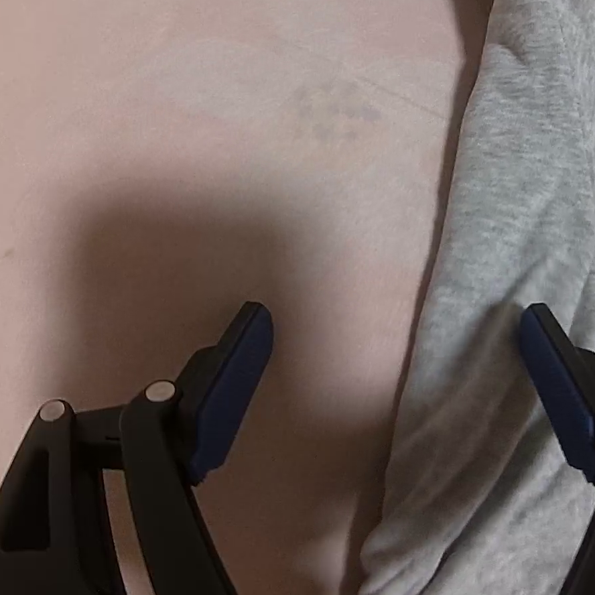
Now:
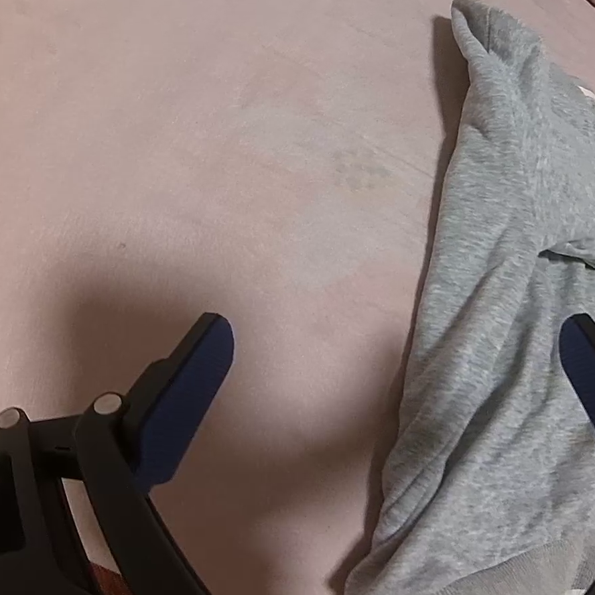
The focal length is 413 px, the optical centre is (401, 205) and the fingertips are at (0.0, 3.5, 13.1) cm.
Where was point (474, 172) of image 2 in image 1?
[504, 113]
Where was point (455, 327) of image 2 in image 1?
[471, 360]
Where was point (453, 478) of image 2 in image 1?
[466, 549]
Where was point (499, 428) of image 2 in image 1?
[529, 481]
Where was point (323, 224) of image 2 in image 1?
[273, 197]
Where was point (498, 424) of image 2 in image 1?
[529, 476]
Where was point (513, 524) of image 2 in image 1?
[532, 587]
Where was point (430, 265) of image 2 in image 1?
[438, 255]
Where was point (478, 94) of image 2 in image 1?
[509, 0]
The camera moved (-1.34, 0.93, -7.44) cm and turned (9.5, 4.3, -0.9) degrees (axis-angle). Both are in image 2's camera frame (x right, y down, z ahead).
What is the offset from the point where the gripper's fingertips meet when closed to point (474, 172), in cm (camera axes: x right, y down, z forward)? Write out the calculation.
Match in image 1: (504, 113)
Lens distortion: too large to triangulate
Depth ~ 23.1 cm
Right of the camera = (x - centre x) * depth / focal length = (474 - 401) * 23.1 / 413 = 4.1 cm
Down from the camera = (y - centre y) * depth / focal length = (172 - 205) * 23.1 / 413 = -1.8 cm
From the fingertips = (right, down, depth) - fingertips = (4.1, -1.8, 23.1) - (0.0, 3.5, 13.1) = (4.1, -5.3, 10.0) cm
If I closed now, would that point be between the fingertips? no
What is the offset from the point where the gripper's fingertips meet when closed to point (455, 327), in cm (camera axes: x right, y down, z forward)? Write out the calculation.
Match in image 1: (471, 360)
Lens distortion: small
Corrected for the turn = (471, 360) rotated by (-9.5, -4.3, 0.9) degrees = (441, 443)
Parallax in y = 443 - 327 = 116 px
Pixels from centre = 443 - 205 = 238 px
Depth = (focal length * move down - pixels from centre * move ahead) / parallax = (413 * 0.93 - 238 * (-7.44)) / 116 = (384.09 - (-1770.72)) / 116 = 2154.81 / 116 = 18.6 cm
Right of the camera ~ 2.5 cm
Down from the camera ~ 5.7 cm
From the fingertips = (right, down, depth) - fingertips = (2.5, 5.7, 18.6) - (0.0, 3.5, 13.1) = (2.5, 2.2, 5.5) cm
If I closed now, would that point be between the fingertips? no
